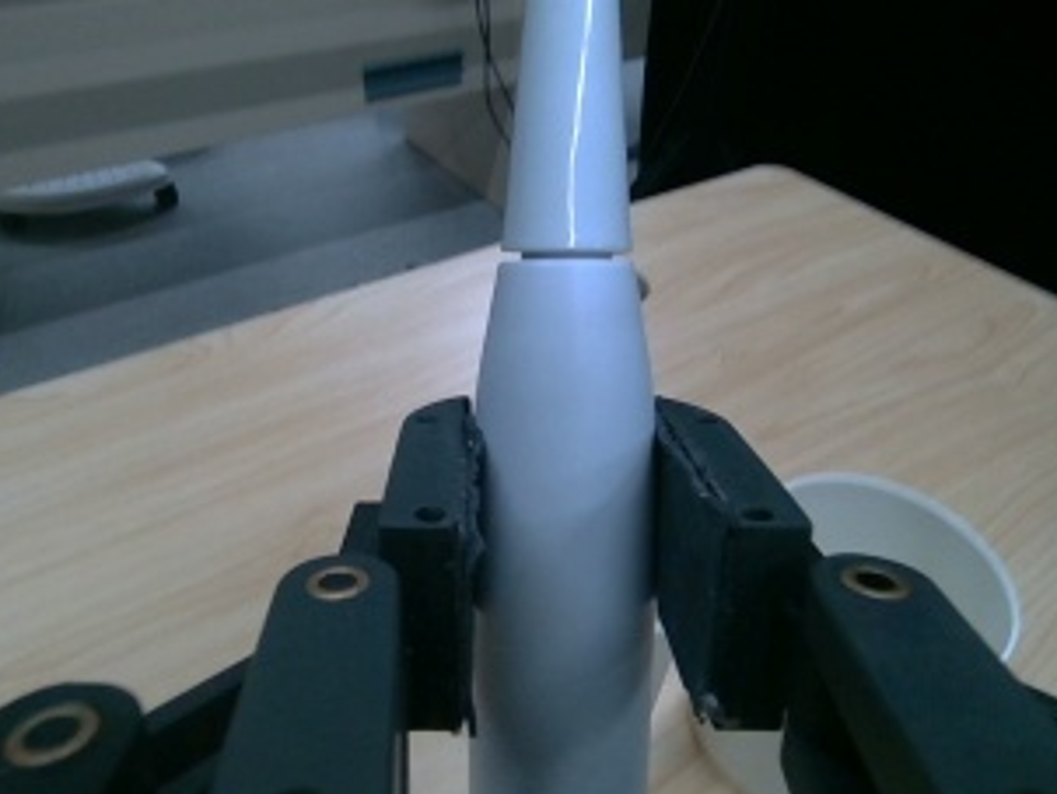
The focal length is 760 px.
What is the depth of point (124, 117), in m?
1.26
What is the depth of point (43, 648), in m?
0.31
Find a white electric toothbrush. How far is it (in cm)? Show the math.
Position in the image: (558, 753)
Edge pixels: (477, 418), (652, 421)
Span in the image = sqrt((652 - 477)^2 + (421 - 418)^2) = 175 px
Physical span: about 2.2 cm
Depth = focal length * physical span / span in the image = 760 * 2.2 / 175 = 9.6 cm
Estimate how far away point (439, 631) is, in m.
0.08
